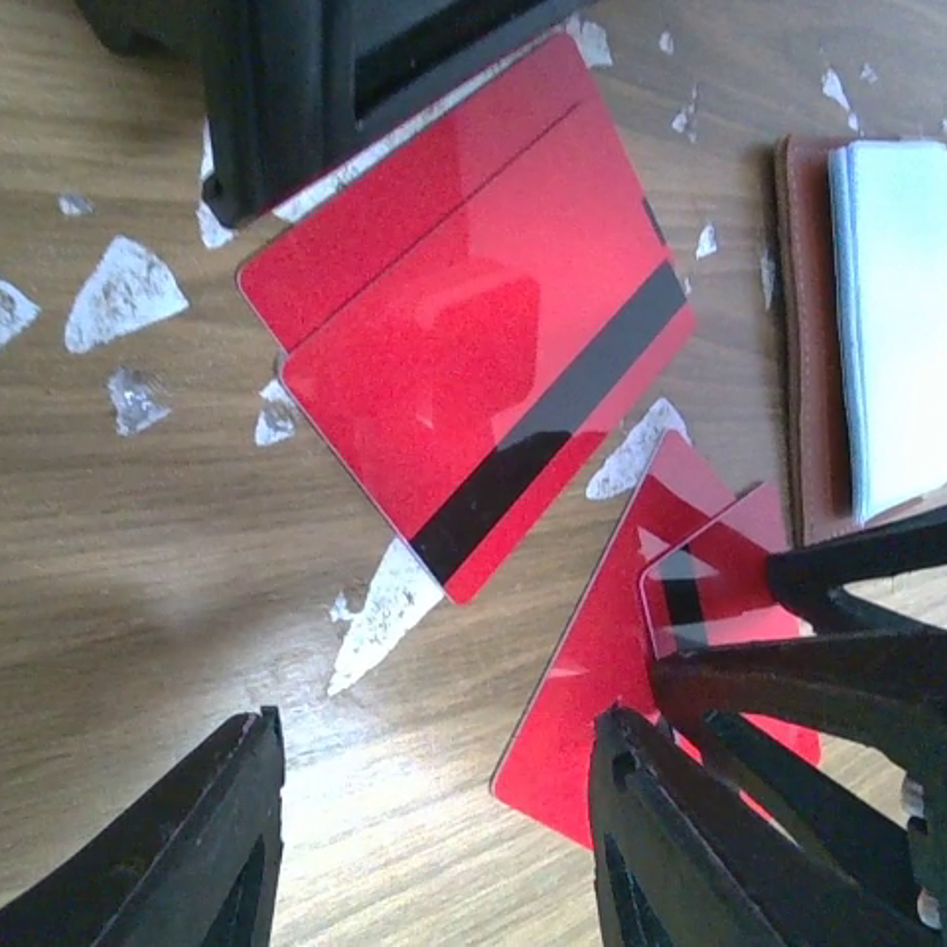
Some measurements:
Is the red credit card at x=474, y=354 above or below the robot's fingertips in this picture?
above

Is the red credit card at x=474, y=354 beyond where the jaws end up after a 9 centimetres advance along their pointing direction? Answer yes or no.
no

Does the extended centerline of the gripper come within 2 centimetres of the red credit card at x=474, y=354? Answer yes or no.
no

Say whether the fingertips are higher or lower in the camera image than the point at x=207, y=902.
higher

